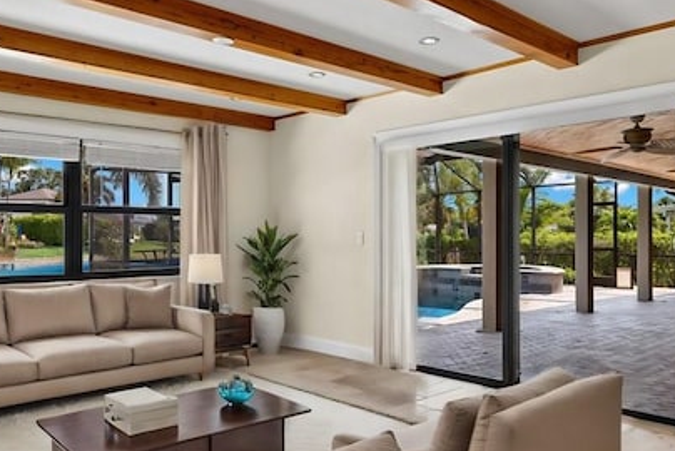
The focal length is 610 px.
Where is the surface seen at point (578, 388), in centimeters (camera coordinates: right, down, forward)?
(91, 61, 232)

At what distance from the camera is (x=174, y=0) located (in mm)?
3554

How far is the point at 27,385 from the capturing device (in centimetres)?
418

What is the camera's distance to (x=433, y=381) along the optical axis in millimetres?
5268

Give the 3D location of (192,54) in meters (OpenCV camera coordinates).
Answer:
(-1.09, -1.29, 4.62)

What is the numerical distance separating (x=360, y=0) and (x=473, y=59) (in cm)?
154

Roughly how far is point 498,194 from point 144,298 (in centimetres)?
333

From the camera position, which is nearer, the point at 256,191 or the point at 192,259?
the point at 192,259

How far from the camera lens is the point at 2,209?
5383 millimetres

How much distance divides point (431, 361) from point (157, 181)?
11.0 ft

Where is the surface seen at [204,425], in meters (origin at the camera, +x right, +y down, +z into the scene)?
(-0.68, 1.02, 3.08)

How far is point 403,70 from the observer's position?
5035mm

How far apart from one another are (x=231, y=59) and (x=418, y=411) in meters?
3.01

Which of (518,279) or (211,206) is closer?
(518,279)

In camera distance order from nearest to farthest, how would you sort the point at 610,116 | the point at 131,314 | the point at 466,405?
the point at 466,405, the point at 610,116, the point at 131,314

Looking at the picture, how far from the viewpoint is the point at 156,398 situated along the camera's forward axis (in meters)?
3.05

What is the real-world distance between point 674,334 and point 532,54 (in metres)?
3.22

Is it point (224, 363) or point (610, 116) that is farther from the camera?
point (224, 363)

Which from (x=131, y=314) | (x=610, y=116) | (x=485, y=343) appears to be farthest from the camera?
(x=485, y=343)

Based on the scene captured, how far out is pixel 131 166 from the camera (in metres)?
6.03

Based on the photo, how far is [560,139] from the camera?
550 cm

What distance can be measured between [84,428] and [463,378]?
330 centimetres

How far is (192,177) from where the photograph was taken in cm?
639
